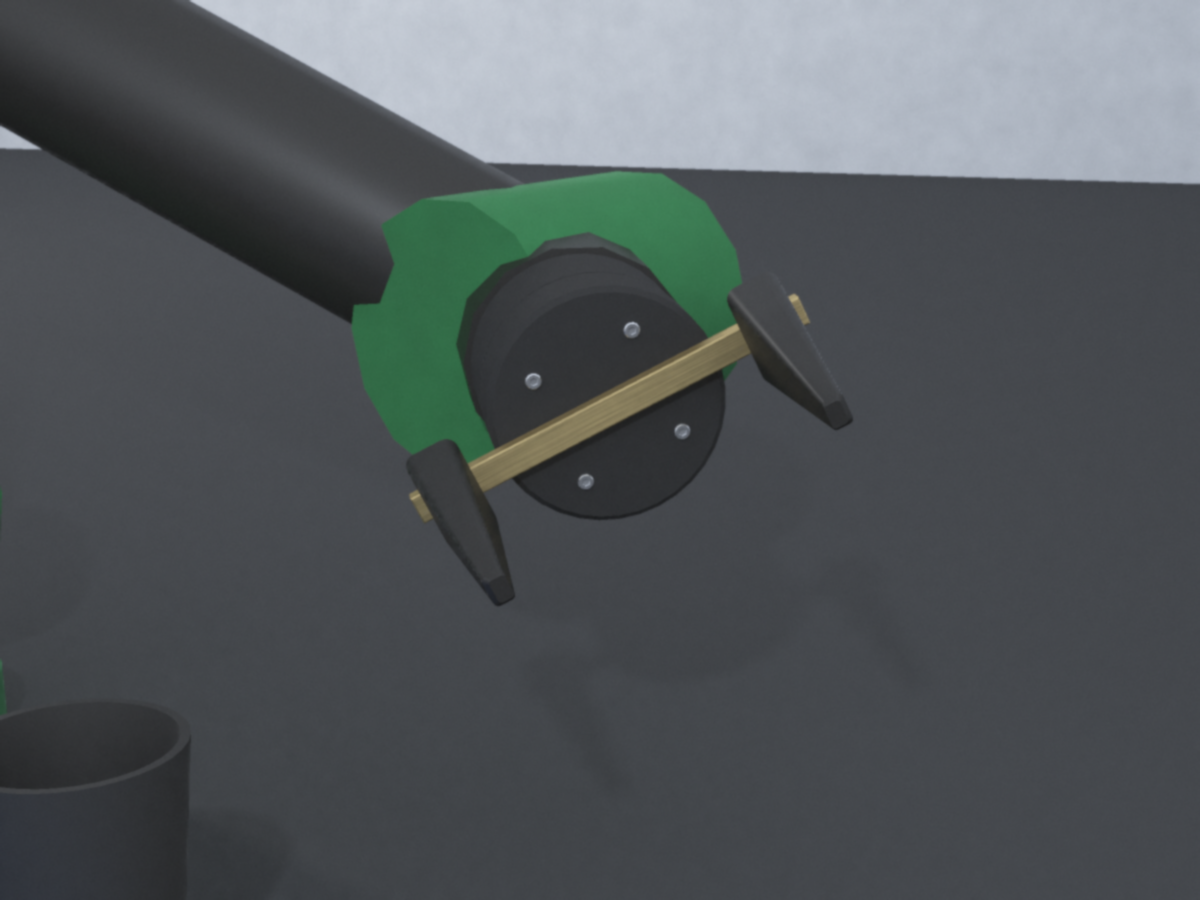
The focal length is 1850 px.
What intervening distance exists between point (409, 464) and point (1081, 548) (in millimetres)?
590

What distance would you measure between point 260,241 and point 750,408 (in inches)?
29.70

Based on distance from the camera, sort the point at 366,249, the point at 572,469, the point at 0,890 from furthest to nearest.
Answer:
the point at 366,249
the point at 572,469
the point at 0,890

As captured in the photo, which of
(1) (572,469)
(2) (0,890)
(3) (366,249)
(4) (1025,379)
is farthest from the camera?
(4) (1025,379)

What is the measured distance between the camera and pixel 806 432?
52.13 inches

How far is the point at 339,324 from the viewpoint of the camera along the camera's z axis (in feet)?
5.84

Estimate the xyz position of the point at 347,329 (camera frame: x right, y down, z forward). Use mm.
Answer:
(-240, -114, 1755)

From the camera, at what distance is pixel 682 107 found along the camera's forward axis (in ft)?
10.45

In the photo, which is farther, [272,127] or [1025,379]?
[1025,379]

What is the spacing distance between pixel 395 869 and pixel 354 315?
205mm

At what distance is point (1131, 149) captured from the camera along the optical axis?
9.417 feet

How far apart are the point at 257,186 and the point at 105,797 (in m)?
0.26

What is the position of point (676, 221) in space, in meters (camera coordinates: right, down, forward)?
(0.029, -0.086, 0.695)

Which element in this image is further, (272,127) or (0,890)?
(272,127)

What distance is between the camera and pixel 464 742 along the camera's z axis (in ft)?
2.60

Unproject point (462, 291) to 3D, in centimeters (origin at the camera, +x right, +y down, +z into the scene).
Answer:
(-4.8, -5.6, 65.2)

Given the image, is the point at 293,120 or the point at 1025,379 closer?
the point at 293,120

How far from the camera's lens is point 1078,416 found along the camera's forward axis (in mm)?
1357

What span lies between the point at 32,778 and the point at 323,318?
1.29m

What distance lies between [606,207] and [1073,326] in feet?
3.66

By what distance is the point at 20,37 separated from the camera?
689mm

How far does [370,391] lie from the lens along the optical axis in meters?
0.69

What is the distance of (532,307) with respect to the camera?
568 mm
